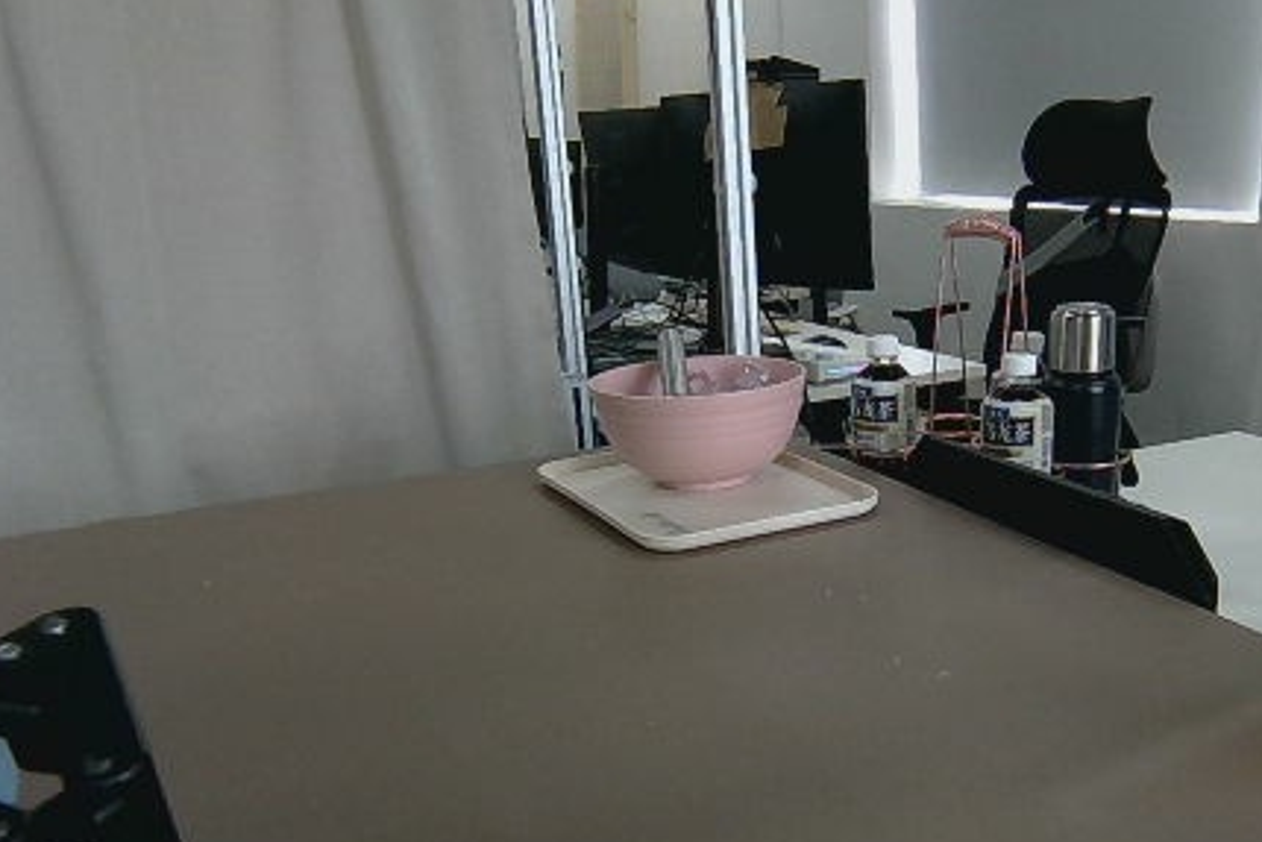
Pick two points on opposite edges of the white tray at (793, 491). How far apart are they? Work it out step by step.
Physical span ≈ 26.6 cm
Opposite edges: (573, 499), (875, 504)
Apparent span = sqrt((875 - 573)^2 + (504 - 499)^2) = 302 px
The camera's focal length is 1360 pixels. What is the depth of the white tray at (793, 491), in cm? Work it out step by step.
Depth = focal length * physical span / apparent span = 1360 * 26.6 / 302 = 119.8 cm
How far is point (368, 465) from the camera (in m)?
1.88
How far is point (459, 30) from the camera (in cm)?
179.8
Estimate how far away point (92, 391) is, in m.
1.68
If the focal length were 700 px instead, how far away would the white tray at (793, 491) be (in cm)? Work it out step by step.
Depth = focal length * physical span / apparent span = 700 * 26.6 / 302 = 61.7 cm
